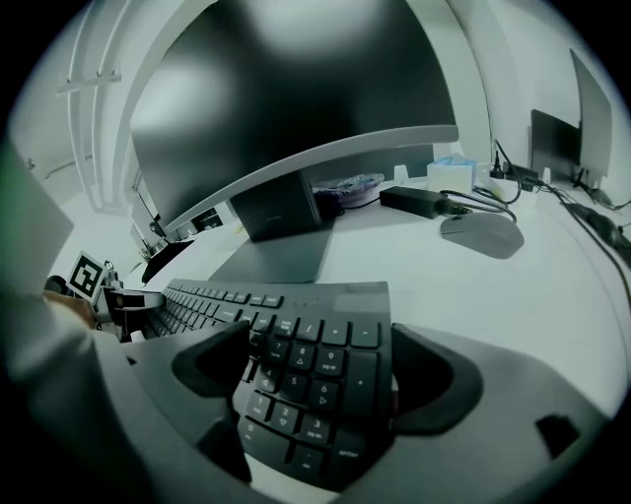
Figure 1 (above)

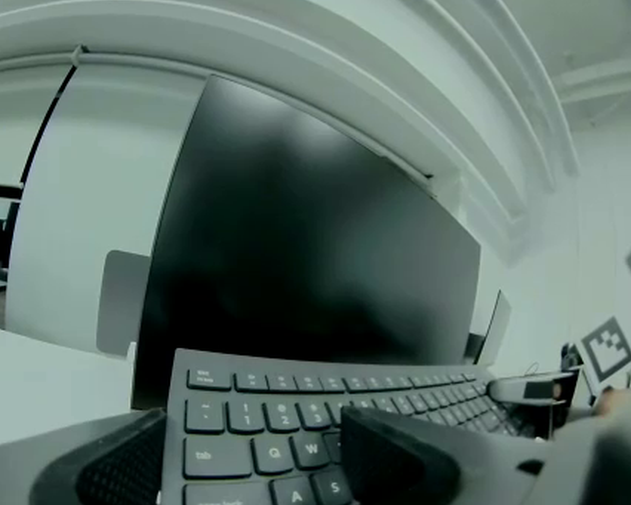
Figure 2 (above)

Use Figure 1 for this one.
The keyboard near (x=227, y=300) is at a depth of 150 millimetres.
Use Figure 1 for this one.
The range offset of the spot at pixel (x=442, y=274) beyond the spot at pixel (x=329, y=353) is 42 millimetres.
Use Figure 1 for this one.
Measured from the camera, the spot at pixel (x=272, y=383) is 75 millimetres away.
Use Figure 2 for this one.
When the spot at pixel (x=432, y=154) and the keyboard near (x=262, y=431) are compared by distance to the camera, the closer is the keyboard near (x=262, y=431).
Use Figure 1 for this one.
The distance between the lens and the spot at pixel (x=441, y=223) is 188 millimetres.
